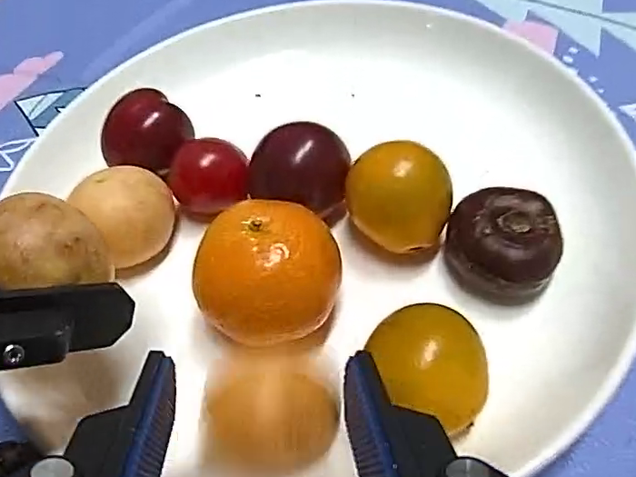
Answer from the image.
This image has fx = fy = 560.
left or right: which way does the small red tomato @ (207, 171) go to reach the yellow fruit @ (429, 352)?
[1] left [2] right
2
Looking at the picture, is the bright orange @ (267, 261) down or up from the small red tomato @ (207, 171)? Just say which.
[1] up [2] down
2
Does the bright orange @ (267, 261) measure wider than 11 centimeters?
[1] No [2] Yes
1
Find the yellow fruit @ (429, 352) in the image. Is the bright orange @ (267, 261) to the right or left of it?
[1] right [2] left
2
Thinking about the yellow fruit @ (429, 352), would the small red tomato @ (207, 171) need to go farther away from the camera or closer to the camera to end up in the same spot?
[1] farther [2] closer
2
